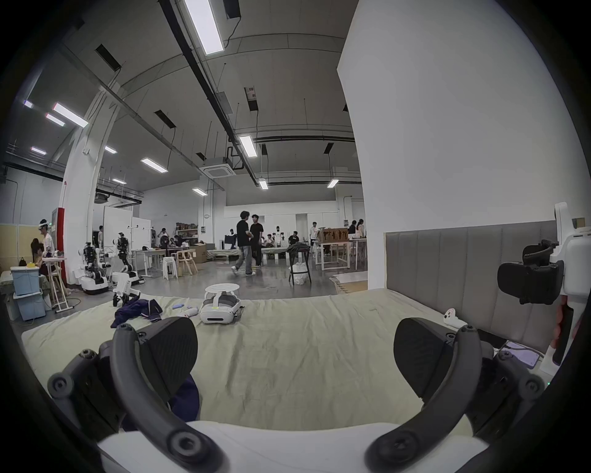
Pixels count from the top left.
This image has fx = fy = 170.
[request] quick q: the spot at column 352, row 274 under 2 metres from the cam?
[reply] no
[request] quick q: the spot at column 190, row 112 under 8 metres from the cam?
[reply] yes
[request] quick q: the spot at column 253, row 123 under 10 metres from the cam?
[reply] yes
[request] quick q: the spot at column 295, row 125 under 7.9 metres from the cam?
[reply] yes
